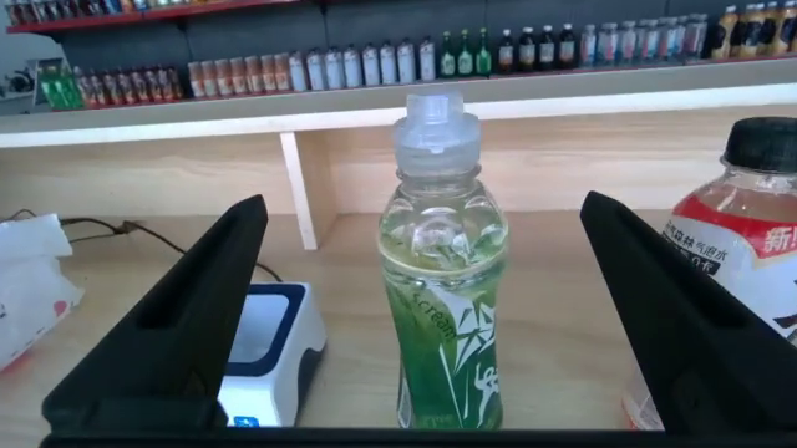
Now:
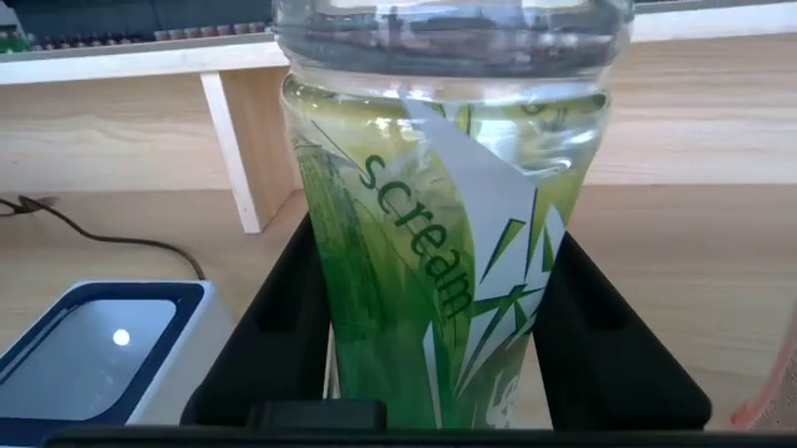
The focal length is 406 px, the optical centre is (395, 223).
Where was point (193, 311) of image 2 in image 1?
[301, 302]
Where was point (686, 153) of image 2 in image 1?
[651, 182]
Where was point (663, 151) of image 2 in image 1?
[632, 180]
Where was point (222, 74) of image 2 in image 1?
[296, 132]
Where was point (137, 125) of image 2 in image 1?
[212, 163]
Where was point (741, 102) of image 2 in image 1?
[690, 143]
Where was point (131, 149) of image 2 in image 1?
[206, 182]
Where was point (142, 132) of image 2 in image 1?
[216, 168]
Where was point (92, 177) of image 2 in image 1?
[173, 204]
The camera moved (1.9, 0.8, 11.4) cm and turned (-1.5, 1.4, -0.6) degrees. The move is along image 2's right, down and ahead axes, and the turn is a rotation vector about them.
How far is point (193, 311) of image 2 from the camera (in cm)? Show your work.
Same point in image 1: (301, 302)
Lens distortion: small
Corrected for the turn = (301, 302) rotated by (1.5, -1.4, 0.6) degrees = (290, 290)
Shift in x = 290 - 193 = 97 px
Pixels from centre = 290 - 395 = -105 px
Depth = (focal length * move right - pixels from centre * move ahead) / shift = (406 * 1.9 - (-105) * 11.4) / 97 = (771.4 - (-1197)) / 97 = 1968.4 / 97 = 20.3 cm
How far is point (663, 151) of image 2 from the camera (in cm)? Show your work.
Same point in image 1: (632, 180)
Lens distortion: small
Corrected for the turn = (632, 180) rotated by (1.5, -1.4, 0.6) degrees = (620, 172)
Shift in x = 620 - 663 = -43 px
Pixels from centre = 620 - 395 = 225 px
Depth = (focal length * move right - pixels from centre * move ahead) / shift = (406 * 1.9 - 225 * 11.4) / (-43) = (771.4 - 2565) / (-43) = -1793.6 / (-43) = 41.7 cm
